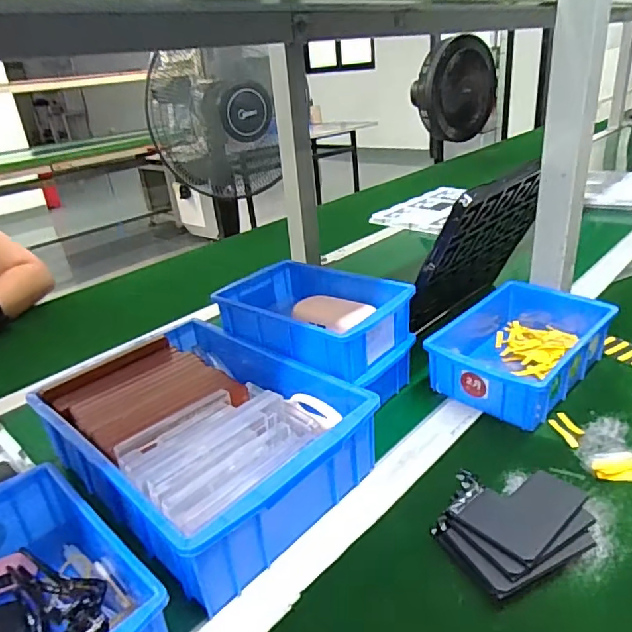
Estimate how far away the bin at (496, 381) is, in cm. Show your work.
Edge pixels: (431, 387), (618, 309)
Physical size ≈ 23.5 cm
Size in the image = sqrt((618 - 431)^2 + (387 - 309)^2) = 203 px
Focal length ≈ 510 px
Distance from the camera = focal length * physical size / size in the image = 510 * 23.5 / 203 = 59.0 cm
